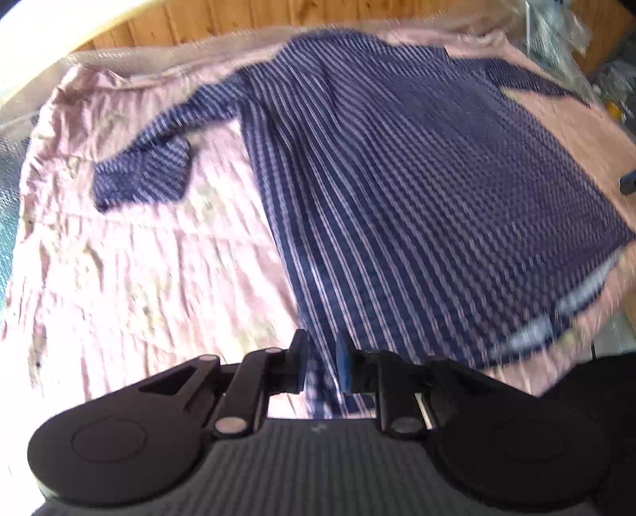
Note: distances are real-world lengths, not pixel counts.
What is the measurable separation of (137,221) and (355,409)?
300 mm

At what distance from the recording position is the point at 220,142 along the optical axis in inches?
13.92

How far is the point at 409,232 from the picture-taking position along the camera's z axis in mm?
255

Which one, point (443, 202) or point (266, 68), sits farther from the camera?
point (266, 68)

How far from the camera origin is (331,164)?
301mm

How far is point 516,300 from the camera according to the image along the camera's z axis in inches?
8.40

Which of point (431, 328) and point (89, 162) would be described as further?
point (89, 162)

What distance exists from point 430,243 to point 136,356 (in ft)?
0.902

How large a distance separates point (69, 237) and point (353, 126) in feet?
1.325

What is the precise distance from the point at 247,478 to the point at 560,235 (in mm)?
347

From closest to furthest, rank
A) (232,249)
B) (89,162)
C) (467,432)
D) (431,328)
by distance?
(467,432), (431,328), (232,249), (89,162)

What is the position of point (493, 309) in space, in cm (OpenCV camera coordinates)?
(14.1, 3.0, 21.2)

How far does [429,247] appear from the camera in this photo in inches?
9.62

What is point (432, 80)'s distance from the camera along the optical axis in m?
0.420

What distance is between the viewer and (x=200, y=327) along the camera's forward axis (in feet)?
0.735

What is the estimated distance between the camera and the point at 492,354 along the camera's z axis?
0.634 feet

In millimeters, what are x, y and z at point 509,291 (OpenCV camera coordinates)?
(163, 16, 218)

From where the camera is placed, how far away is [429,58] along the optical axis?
0.455 meters

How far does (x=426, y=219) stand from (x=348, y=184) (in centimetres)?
8.4

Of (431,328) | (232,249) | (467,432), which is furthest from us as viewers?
(232,249)

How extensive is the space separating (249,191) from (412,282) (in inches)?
7.35

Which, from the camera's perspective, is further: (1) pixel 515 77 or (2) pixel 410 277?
(1) pixel 515 77

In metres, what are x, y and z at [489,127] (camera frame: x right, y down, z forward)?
(0.245, -0.211, 0.342)
